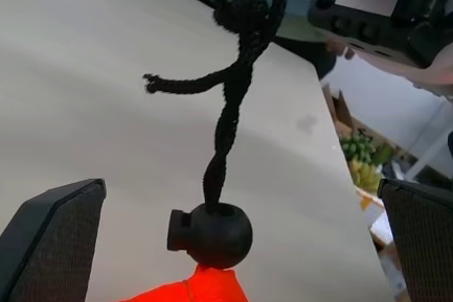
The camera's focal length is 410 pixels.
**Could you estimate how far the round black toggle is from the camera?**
~116 millimetres

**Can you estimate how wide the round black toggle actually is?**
~17 millimetres

